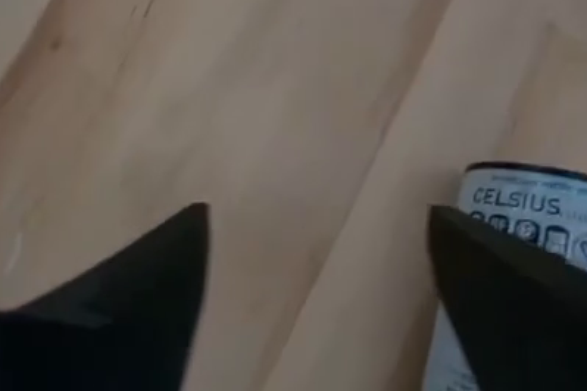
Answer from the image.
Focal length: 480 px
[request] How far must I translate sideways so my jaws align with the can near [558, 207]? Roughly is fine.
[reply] Right: 0.08m
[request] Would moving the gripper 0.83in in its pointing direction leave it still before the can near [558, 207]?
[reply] Yes
